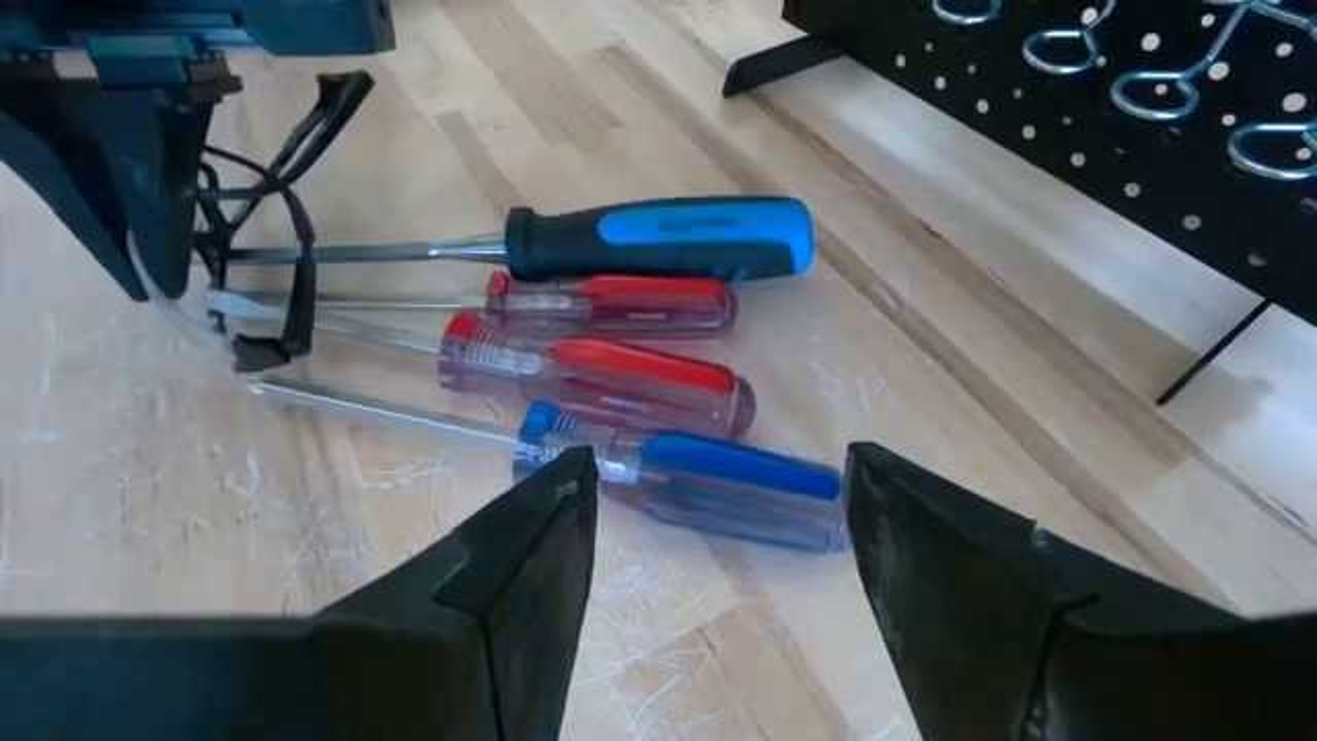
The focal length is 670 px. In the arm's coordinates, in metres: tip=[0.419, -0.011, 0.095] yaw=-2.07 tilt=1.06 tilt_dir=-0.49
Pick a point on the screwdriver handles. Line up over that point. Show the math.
Screwdriver handles: pixel (659, 392)
Where the gripper would land: (693, 668)
Offset right in the picture: about -0.009 m
Offset up in the picture: about 0.078 m
Picture right, in the arm's axes = (cos(yaw), sin(yaw)) = (cos(-2.07), sin(-2.07)) = (-0.479, -0.878)
Picture up, in the arm's axes = (-sin(yaw), cos(yaw)) = (0.878, -0.479)
Move = offset right * picture right + offset up * picture up = -0.009 * (-0.479, -0.878) + 0.078 * (0.878, -0.479) = (0.073, -0.029) m
Target = tip + move = (0.419, -0.011) + (0.073, -0.029) = (0.492, -0.040) m
Length of the move = sqrt(0.073^2 + (-0.029)^2) = 0.079 m
Lined up before the move (within 0.02 m)? 0.079 >= 0.02, so no
